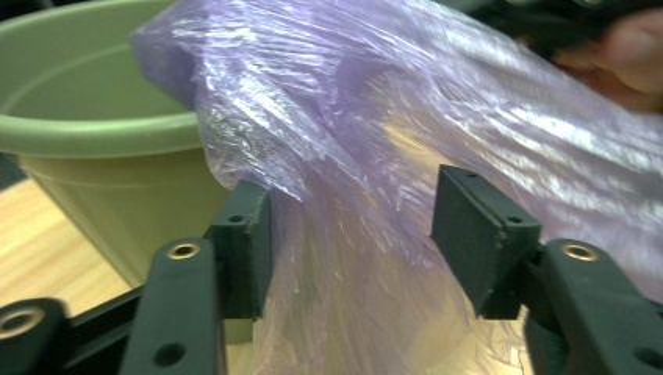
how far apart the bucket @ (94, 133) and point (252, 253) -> ~7 cm
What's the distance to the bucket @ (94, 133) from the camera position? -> 11 cm or so.
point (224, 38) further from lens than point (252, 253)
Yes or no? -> yes
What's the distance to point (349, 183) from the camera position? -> Close to 11 cm.
